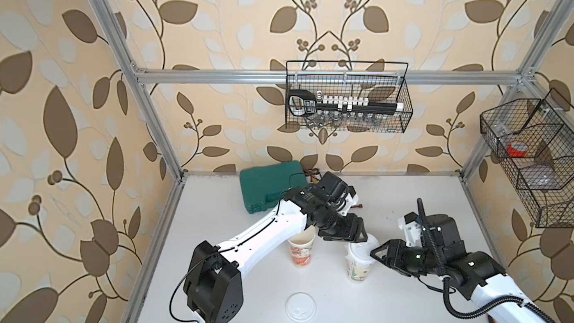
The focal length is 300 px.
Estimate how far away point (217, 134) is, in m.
1.13
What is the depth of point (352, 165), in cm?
124.7
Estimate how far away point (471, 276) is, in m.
0.53
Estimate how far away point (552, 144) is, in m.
0.80
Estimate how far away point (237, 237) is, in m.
0.53
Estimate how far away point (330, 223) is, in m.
0.71
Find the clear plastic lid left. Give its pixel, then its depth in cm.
(300, 307), 87.7 cm
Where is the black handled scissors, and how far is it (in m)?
(301, 102), 0.862 m
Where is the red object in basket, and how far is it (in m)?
(518, 149), 0.827 m
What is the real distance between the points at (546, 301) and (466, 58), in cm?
74.8
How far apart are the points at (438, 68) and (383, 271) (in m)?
0.66
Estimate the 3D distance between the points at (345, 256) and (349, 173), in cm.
52.7
